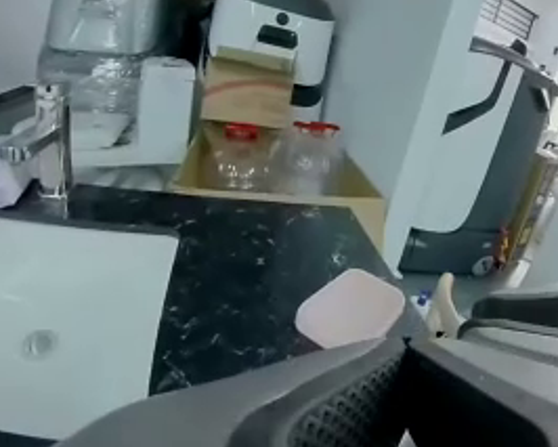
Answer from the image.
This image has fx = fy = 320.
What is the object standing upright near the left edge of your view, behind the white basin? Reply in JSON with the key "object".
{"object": "faucet"}
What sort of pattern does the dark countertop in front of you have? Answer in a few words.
white marble-like veins and flecks
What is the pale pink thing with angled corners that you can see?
It is a shallow bowl or dish.
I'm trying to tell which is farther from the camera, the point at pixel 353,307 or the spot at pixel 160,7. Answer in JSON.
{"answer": "spot at pixel 160,7"}
